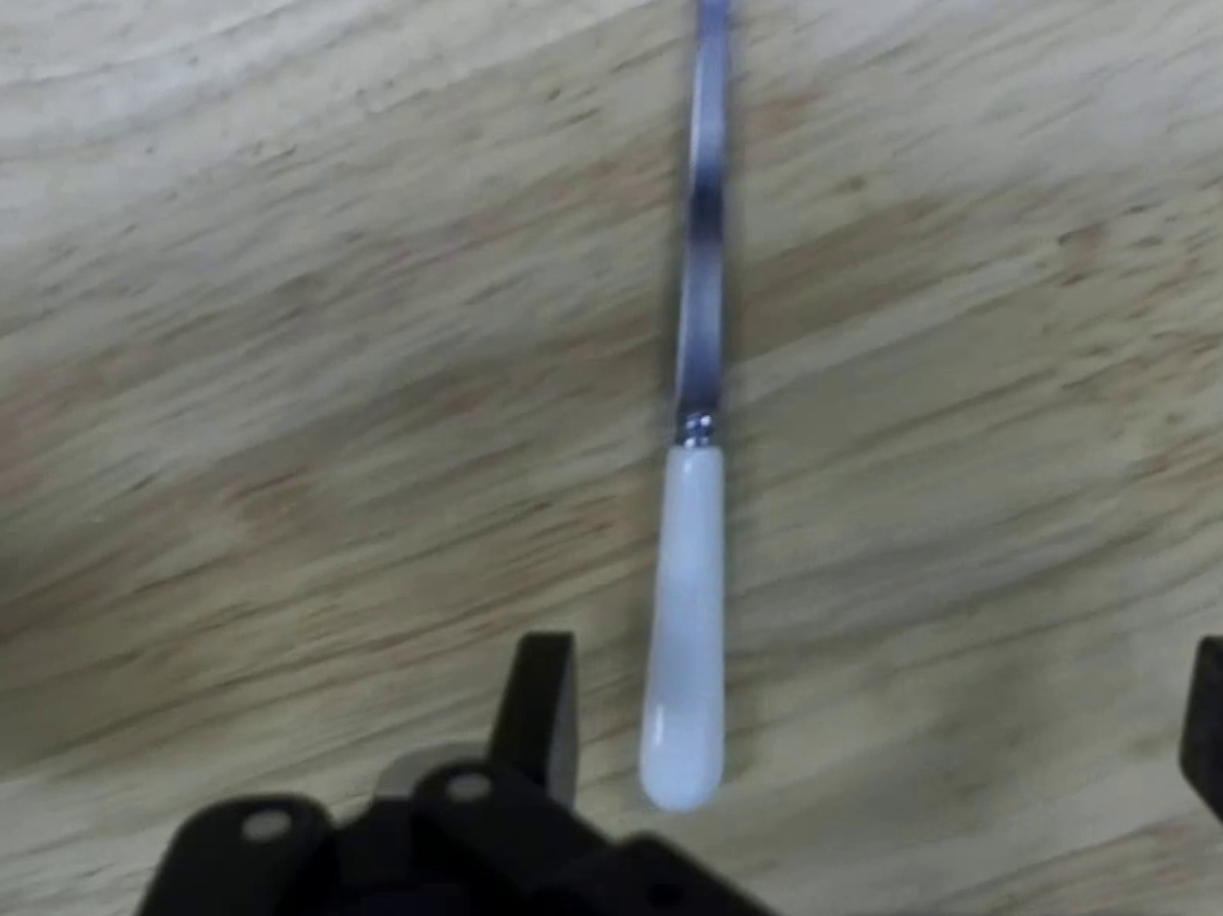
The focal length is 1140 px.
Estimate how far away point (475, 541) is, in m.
0.18
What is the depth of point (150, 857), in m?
0.19
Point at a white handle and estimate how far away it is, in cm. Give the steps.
Location: (686, 649)
Edges: (679, 809), (692, 449)
Size in the image = √((692 − 679)² + (809 − 449)²) = 360 px
Physical size ≈ 5.9 cm
Depth = focal length × physical size ÷ size in the image = 1140 × 5.9 ÷ 360 = 18.7 cm
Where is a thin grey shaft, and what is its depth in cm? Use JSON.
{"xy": [700, 330], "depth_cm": 16.8}
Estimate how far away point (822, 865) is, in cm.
19.8
